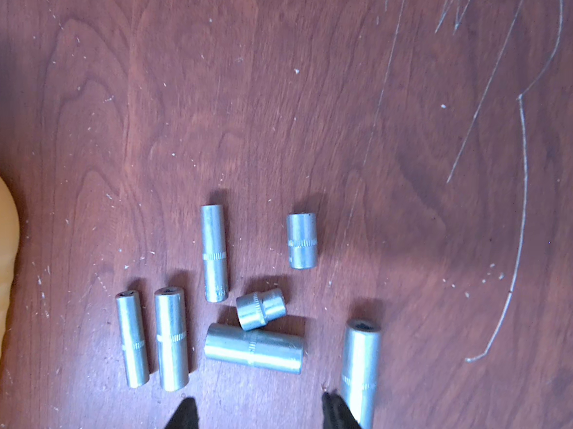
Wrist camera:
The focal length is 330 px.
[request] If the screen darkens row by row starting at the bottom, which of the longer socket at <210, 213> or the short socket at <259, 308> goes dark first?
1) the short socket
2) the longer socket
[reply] 1)
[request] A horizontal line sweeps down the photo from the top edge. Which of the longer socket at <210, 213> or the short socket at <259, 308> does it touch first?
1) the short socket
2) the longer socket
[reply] 2)
